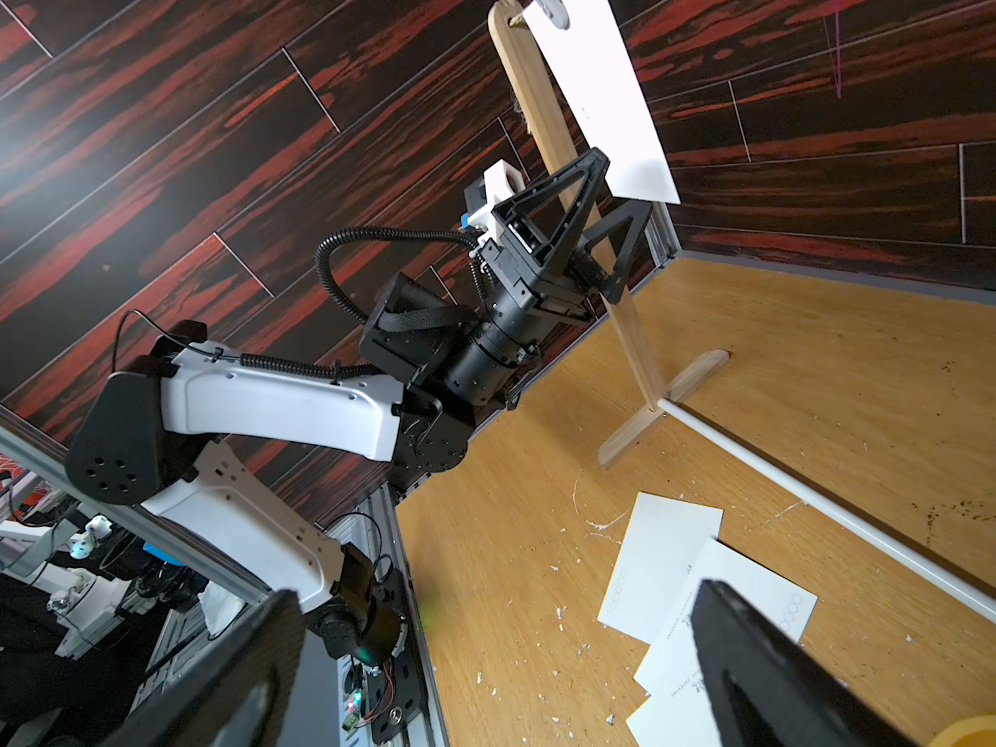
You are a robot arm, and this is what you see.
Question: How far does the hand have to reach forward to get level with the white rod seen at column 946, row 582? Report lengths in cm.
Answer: ~15.2 centimetres.

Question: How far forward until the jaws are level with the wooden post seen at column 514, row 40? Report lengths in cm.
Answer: ~34.6 centimetres.

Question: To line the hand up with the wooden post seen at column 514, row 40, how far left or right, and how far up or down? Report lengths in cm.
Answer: 1.5 centimetres to the right and 15.9 centimetres up.

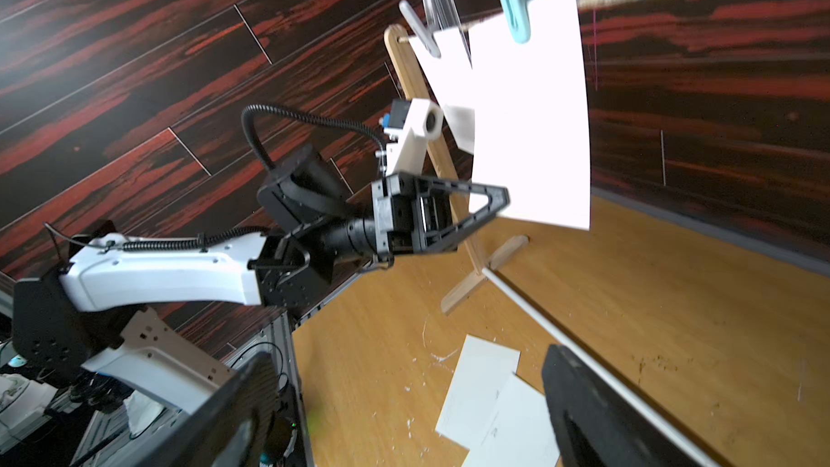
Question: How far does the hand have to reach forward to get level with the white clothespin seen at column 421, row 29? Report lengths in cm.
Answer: ~27.1 centimetres.

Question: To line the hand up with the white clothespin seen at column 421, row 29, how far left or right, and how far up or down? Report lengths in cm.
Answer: 1.4 centimetres to the right and 8.7 centimetres up.

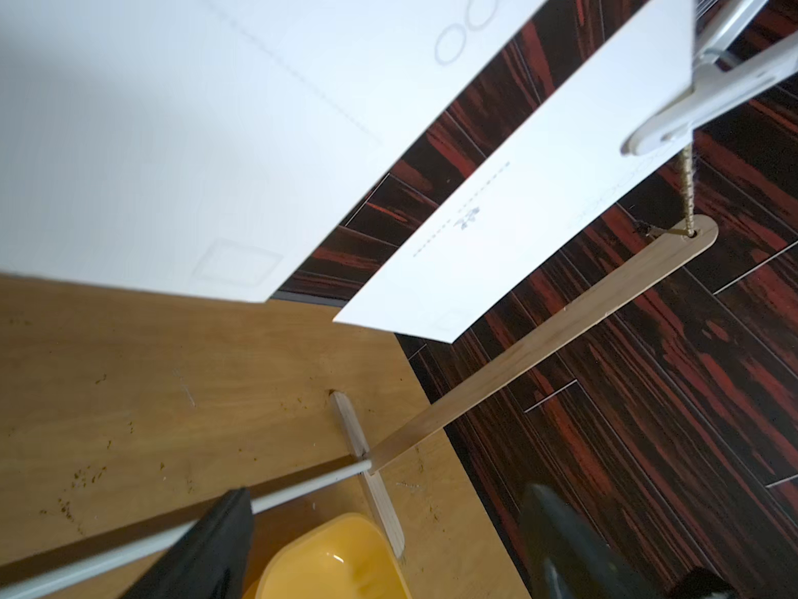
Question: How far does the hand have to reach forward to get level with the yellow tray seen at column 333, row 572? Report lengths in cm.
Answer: ~15.0 centimetres.

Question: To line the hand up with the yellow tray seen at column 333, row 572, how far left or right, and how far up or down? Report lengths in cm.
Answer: 5.2 centimetres to the left and 31.5 centimetres down.

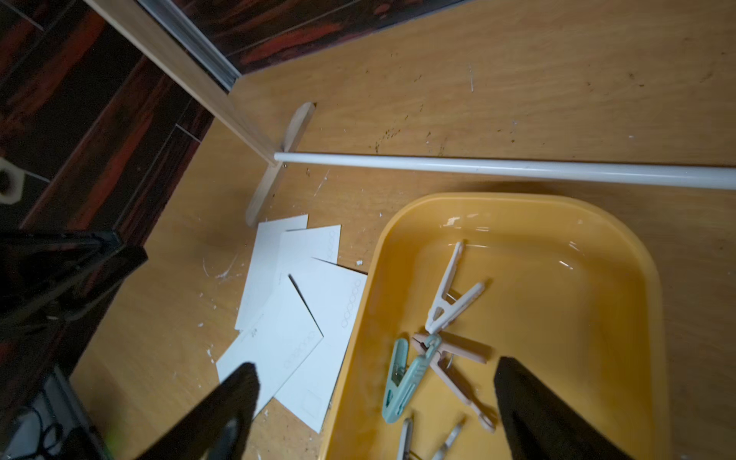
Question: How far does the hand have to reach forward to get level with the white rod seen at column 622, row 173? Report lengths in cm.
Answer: ~13.0 centimetres.

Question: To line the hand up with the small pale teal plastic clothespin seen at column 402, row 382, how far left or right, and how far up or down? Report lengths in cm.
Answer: 2.2 centimetres to the right and 10.2 centimetres down.

